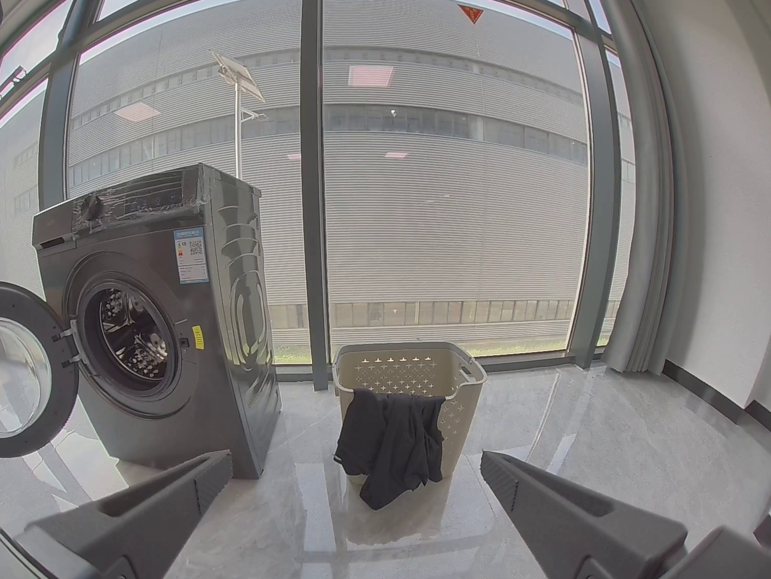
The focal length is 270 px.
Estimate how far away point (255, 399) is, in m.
0.733
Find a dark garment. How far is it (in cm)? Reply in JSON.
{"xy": [391, 439], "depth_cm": 56.7}
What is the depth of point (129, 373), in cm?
64.5
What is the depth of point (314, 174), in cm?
89.9
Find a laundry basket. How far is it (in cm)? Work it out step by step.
Position in the image: (446, 371)
Edges: (340, 348), (470, 422)
Span in pixels = sqrt((470 - 340)^2 + (422 - 348)^2) = 150 px
Real span ≈ 42.2 cm
Distance from the camera = focal length * real span / span in pixels = 270 * 42.2 / 150 = 76.0 cm
